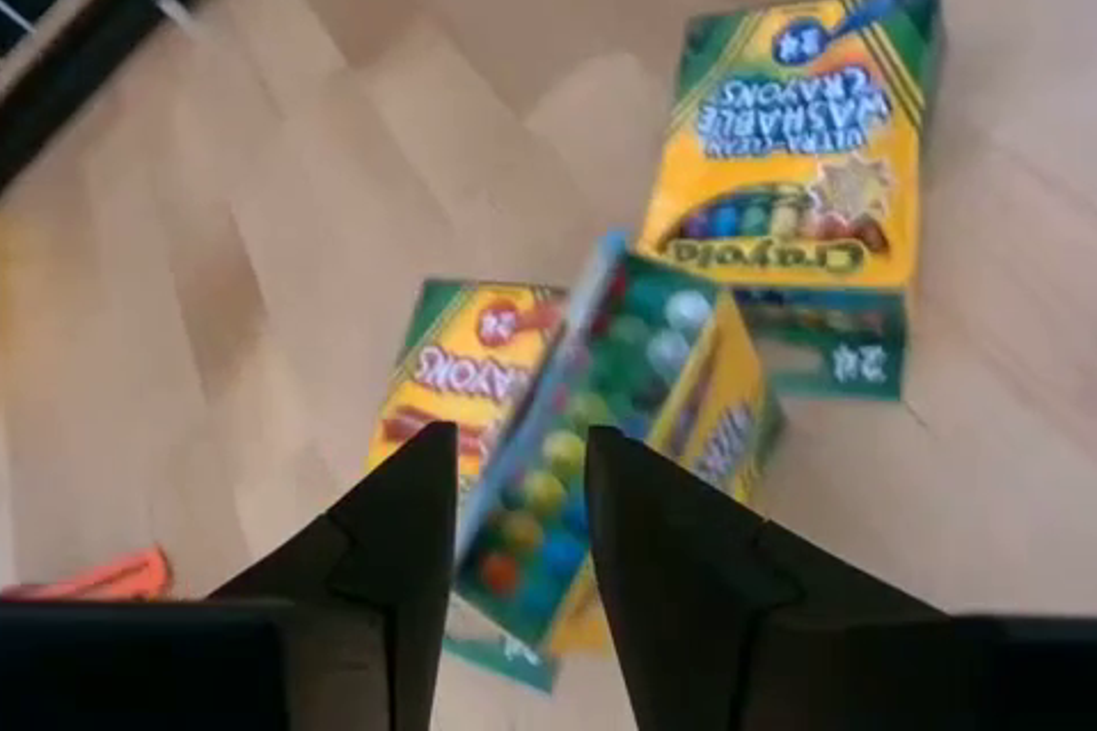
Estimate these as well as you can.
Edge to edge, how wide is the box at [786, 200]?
70 millimeters
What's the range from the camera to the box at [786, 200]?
205 millimeters
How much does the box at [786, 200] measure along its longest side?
103 millimeters
